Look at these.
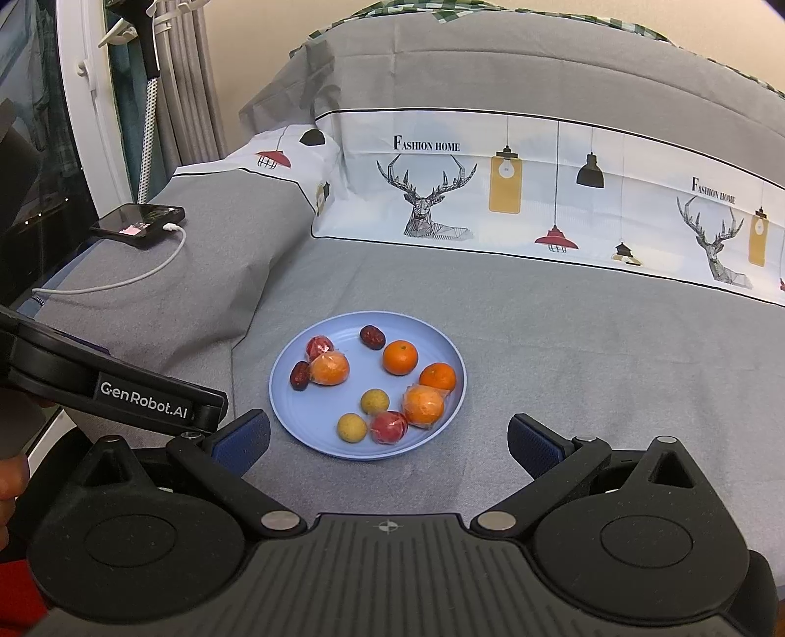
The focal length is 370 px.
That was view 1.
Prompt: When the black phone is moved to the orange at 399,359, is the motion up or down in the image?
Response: down

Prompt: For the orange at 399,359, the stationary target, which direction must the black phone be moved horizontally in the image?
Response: right

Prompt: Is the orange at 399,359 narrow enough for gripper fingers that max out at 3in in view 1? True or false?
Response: true

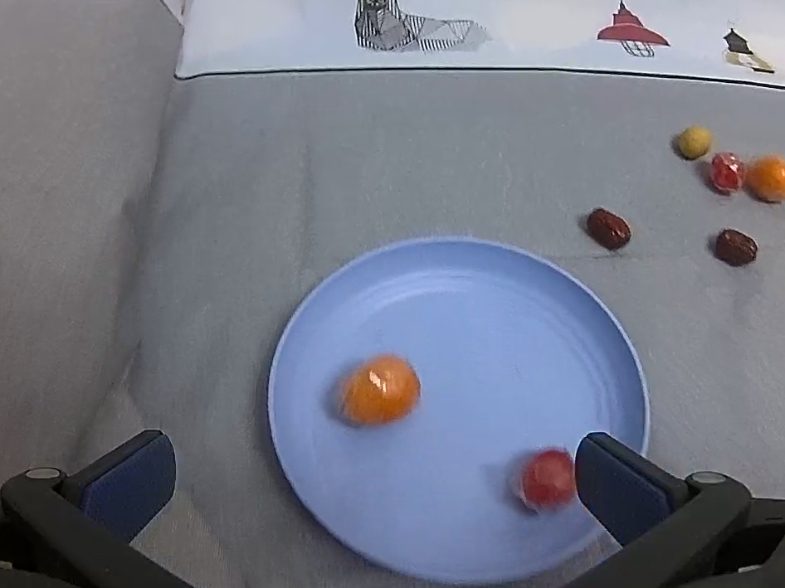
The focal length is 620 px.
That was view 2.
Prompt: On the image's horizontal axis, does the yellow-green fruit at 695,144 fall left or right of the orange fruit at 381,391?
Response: right

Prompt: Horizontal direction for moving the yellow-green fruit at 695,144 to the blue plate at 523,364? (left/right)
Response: left

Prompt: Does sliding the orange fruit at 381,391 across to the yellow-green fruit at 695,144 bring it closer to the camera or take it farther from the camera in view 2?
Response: farther

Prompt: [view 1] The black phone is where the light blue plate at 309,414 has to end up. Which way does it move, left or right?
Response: left

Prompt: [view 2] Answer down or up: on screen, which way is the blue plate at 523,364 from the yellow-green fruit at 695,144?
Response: down

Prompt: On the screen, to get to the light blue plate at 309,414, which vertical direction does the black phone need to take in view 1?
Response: down

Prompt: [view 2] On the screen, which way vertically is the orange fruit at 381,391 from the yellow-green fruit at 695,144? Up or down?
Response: down

